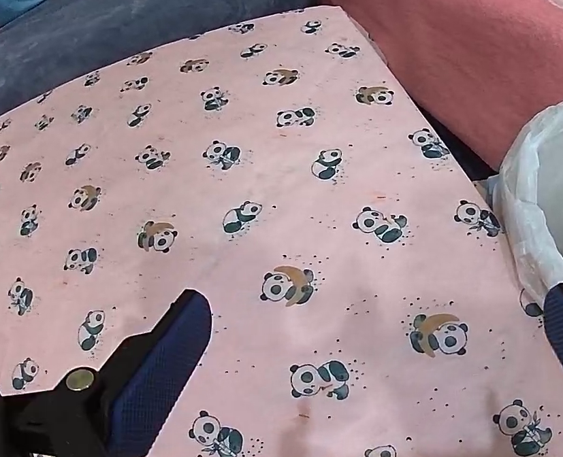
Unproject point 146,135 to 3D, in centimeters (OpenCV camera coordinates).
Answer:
(-13.7, -8.7, 39.8)

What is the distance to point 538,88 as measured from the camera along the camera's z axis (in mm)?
384

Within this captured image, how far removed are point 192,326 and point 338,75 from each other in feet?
1.133

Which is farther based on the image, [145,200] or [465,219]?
[145,200]

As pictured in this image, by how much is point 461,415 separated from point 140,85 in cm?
45.1

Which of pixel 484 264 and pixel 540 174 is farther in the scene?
pixel 540 174

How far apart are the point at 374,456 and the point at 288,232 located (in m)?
0.164

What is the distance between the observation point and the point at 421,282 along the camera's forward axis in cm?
25.8

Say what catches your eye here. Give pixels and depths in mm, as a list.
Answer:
- table (210, 216): 327 mm

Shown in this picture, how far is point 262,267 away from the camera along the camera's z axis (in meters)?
0.291

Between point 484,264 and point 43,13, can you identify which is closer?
point 484,264

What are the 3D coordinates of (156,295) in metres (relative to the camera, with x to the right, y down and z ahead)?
(-0.092, 0.050, 0.296)

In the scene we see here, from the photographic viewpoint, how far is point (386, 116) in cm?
34.8

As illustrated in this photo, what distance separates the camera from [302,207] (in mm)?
312

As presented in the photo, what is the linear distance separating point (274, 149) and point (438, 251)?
163 millimetres

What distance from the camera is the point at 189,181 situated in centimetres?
35.3

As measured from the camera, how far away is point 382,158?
12.75 inches

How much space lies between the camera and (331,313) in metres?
0.262
